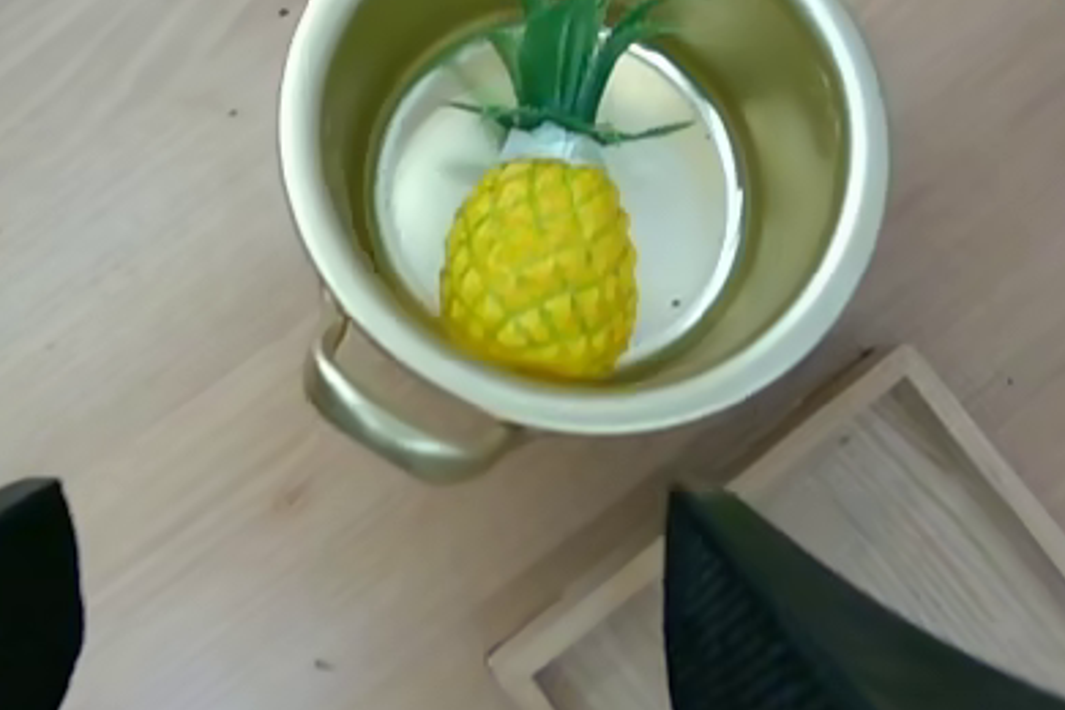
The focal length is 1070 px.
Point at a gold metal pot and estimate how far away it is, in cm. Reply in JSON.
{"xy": [771, 64], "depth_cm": 32.3}
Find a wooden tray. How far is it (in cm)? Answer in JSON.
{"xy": [886, 481], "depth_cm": 33.0}
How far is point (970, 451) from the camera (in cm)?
31.9
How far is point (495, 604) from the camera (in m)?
0.321
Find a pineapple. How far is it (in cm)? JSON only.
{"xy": [542, 249], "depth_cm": 28.4}
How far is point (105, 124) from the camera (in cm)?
34.9
